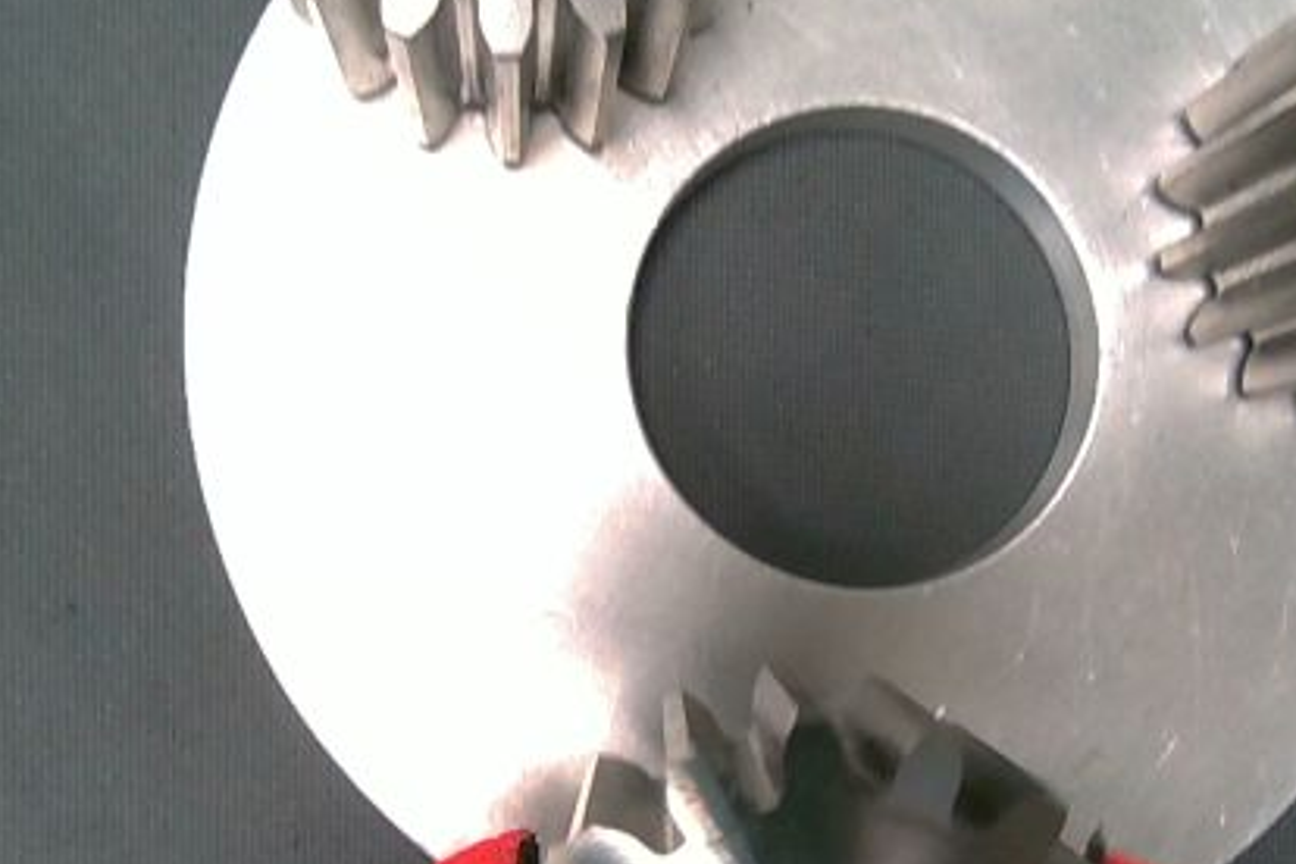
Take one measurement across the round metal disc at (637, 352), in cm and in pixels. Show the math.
Real size ~ 11.1 cm
Opposite edges: (189, 352), (1234, 352)
Size in the image = 1234 - 189 = 1045 px
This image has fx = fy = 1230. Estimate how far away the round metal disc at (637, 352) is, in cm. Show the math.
Distance from the camera = focal length * real size / size in the image = 1230 * 11.1 / 1045 = 13.1 cm
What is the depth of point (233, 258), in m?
0.122
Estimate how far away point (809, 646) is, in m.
0.130
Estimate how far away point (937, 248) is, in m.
0.136
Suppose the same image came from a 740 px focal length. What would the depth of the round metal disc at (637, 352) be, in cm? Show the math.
Distance from the camera = focal length * real size / size in the image = 740 * 11.1 / 1045 = 7.9 cm
